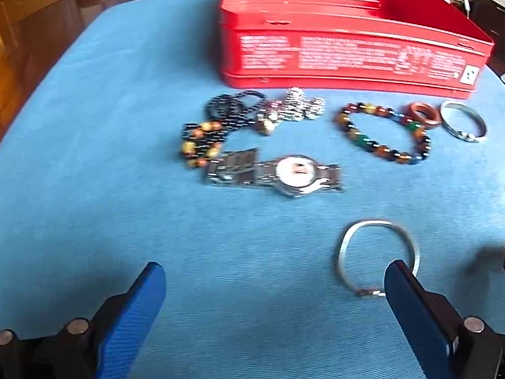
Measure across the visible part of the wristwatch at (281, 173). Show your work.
True size ≈ 8.0 cm
Opposite edges: (208, 163), (340, 182)
Size in pixels = √((340 − 208)² + (182 − 163)²) = 133 px
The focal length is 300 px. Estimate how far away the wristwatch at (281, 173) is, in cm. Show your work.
Distance from the camera = focal length × true size ÷ size in pixels = 300 × 8.0 ÷ 133 = 18.0 cm
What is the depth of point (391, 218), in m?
0.164
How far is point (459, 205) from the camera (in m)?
0.170
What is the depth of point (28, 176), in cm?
17.4
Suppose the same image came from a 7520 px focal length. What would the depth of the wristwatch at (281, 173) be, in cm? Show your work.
Distance from the camera = focal length × true size ÷ size in pixels = 7520 × 8.0 ÷ 133 = 452.3 cm
